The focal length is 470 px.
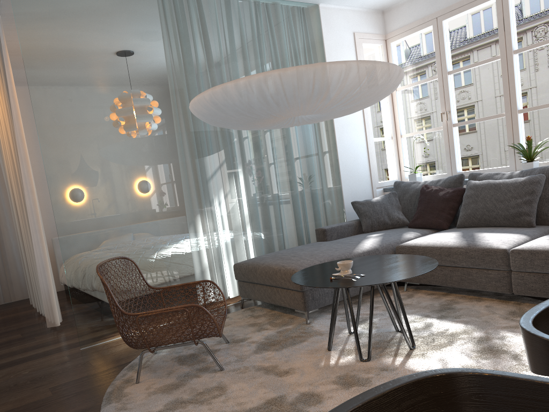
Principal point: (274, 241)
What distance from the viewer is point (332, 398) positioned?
7.28ft

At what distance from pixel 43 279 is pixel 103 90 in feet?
5.79

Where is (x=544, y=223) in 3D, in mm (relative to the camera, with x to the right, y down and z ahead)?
(2068, -139, 3625)

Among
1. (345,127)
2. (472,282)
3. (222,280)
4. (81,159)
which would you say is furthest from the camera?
(345,127)

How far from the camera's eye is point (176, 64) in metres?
4.02

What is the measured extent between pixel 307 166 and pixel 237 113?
1.99 meters

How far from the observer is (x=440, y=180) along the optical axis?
4512mm

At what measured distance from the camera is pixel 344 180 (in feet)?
16.8

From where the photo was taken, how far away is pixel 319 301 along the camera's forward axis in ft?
11.3

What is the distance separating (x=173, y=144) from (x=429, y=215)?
2.35 metres

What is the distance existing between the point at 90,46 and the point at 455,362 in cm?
337

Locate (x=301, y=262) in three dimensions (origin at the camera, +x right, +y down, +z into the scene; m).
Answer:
(0.20, 0.15, 3.58)

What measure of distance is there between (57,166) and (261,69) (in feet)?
6.84

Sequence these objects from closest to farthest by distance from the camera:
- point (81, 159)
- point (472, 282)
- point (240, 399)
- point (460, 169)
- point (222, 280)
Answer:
point (240, 399), point (472, 282), point (81, 159), point (222, 280), point (460, 169)

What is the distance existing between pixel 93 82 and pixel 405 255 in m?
2.66

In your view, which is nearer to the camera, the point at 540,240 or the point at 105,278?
the point at 105,278

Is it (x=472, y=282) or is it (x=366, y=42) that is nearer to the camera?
(x=472, y=282)

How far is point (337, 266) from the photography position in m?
2.97

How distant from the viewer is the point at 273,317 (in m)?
3.71

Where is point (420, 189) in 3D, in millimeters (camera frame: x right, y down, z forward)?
(1425, -507, 4626)

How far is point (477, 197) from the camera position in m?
3.96

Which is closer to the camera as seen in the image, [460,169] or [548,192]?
[548,192]

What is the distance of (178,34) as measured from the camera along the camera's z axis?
13.2ft
